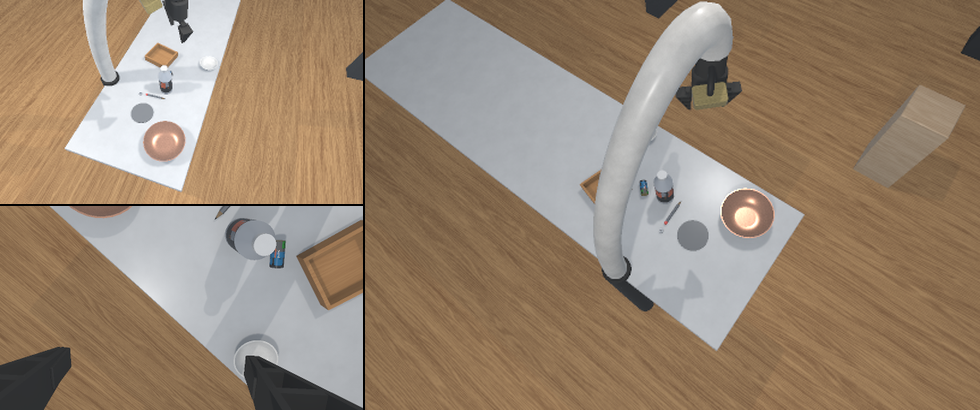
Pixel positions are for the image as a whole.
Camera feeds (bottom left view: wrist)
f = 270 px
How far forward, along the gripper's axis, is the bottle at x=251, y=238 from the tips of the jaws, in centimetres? 29.5
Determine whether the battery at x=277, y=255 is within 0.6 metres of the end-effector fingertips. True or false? true
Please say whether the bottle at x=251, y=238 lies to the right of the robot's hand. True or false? true
